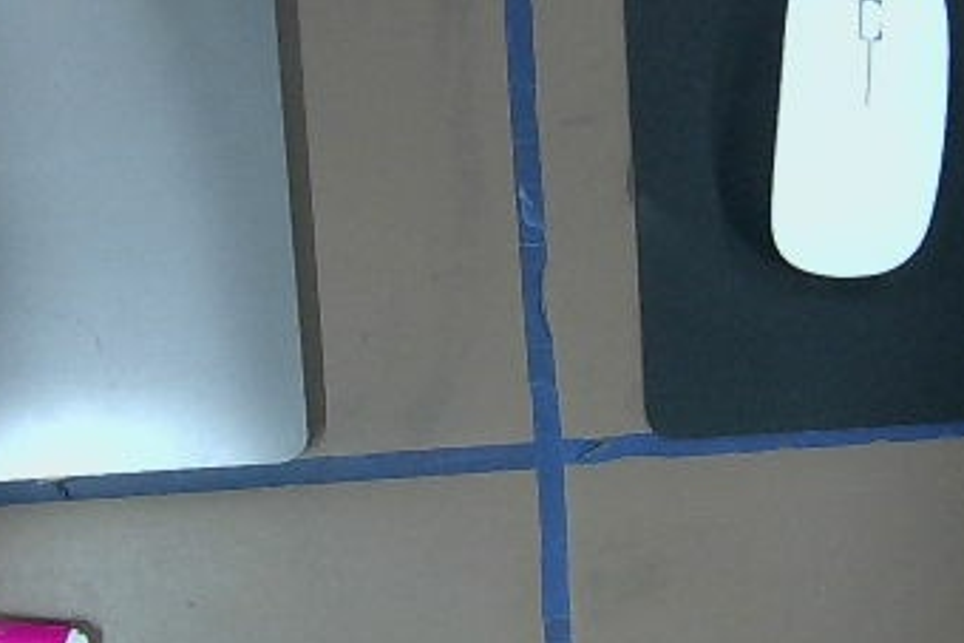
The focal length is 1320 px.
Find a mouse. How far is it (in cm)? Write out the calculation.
Position in the image: (863, 86)
Edges: (780, 107), (944, 121)
Size in the image = sqrt((944 - 780)^2 + (121 - 107)^2) = 165 px
True size ≈ 5.7 cm
Distance = focal length * true size / size in the image = 1320 * 5.7 / 165 = 45.6 cm
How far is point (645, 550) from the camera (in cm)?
48.5
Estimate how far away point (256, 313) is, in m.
0.47
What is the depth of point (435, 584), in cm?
48.6
